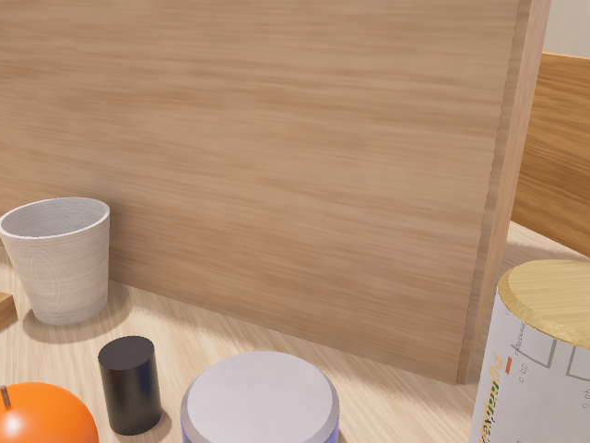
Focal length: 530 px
[request] How far is the cylinder @ <130, 385> from where the picture was taken in inches?
[reply] 11.4 inches.
[request] Length of the straight line joining the cylinder @ <130, 385> and the cup @ <60, 261> in inches?
[reply] 5.0 inches.
[request] Could you check if the cup @ <60, 261> is closer to the camera than 7 inches? Reply YES or NO.
[reply] NO.
[request] Camera-to-pixel <245, 136> range in inches?
[reply] 13.6 inches.
[request] Report the depth difference of pixel <332, 257> with respect to pixel <33, 424>. Give it in inches.
[reply] 4.7 inches.
[request] How far away does pixel <3, 122> sit from the point where this was shot in inches?
[reply] 17.7 inches.
